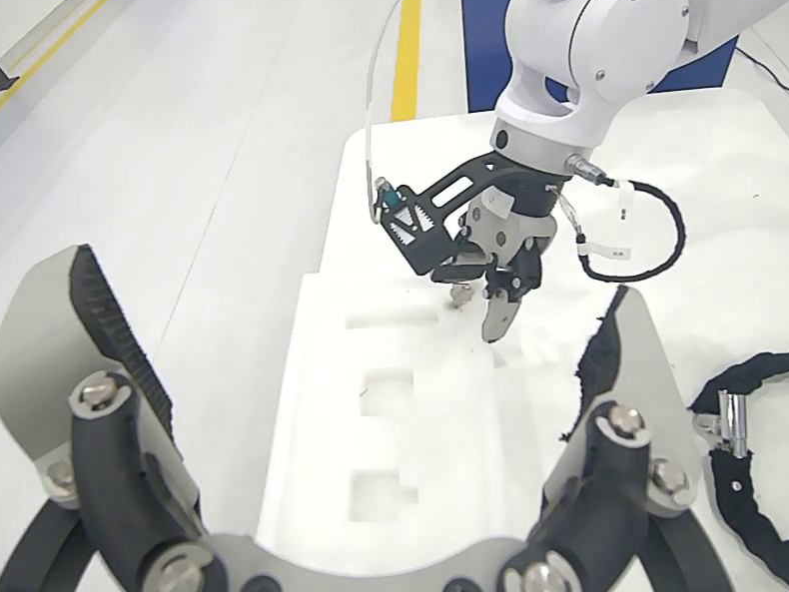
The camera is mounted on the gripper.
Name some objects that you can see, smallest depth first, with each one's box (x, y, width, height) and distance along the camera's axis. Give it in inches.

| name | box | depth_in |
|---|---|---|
| small metal part | [650, 457, 45, 51] | 3.1 |
| small metal part | [718, 390, 31, 68] | 14.5 |
| small metal part | [447, 283, 27, 27] | 19.1 |

